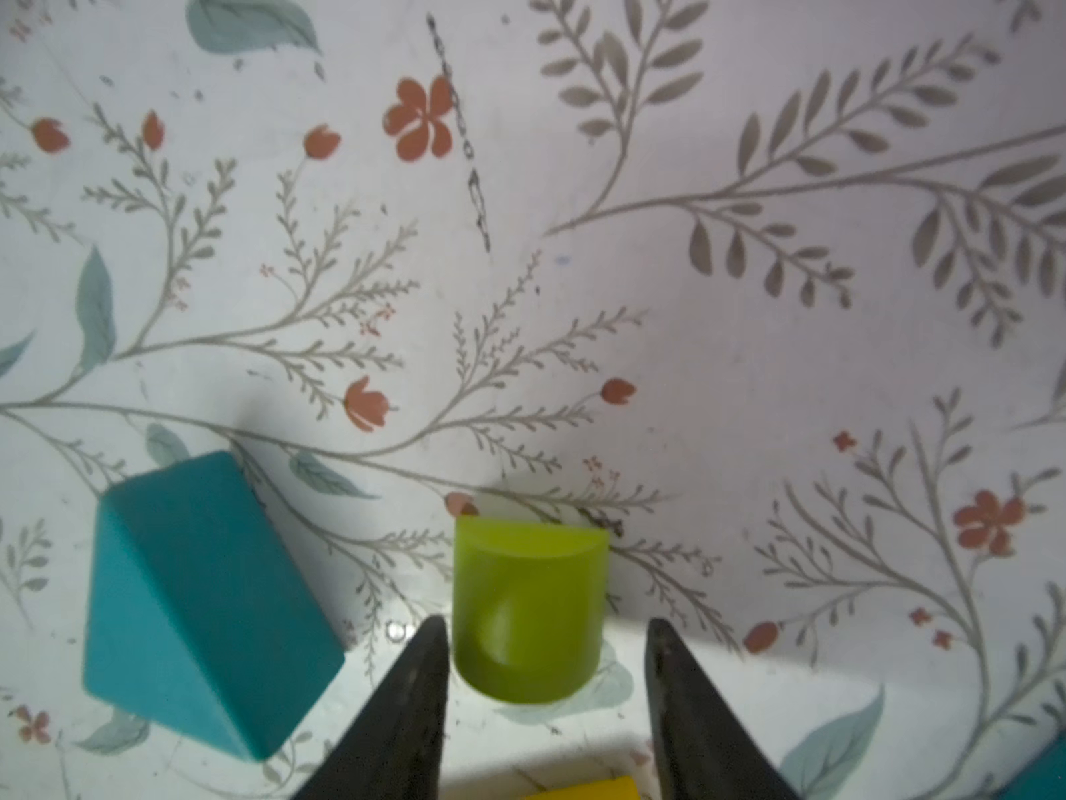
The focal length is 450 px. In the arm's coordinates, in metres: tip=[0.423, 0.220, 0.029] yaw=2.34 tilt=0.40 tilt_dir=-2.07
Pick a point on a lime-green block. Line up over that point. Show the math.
Lime-green block: pixel (530, 603)
Where the gripper would land: (549, 647)
Gap right in the picture ≈ -0.002 m
Gap up in the picture ≈ 0.015 m
Picture right, in the arm's axes = (cos(yaw), sin(yaw)) = (cos(2.34), sin(2.34)) = (-0.696, 0.718)
Picture up, in the arm's axes = (-sin(yaw), cos(yaw)) = (-0.718, -0.696)
Move = gap right × picture right + gap up × picture up = -0.002 × (-0.696, 0.718) + 0.015 × (-0.718, -0.696) = (-0.009, -0.012) m
Target = tip + move = (0.423, 0.220) + (-0.009, -0.012) = (0.414, 0.208) m
Distance to move = √((-0.009)² + (-0.012)²) = 0.015 m
Lined up before moving (within 0.02 m)? 0.015 < 0.02, so yes
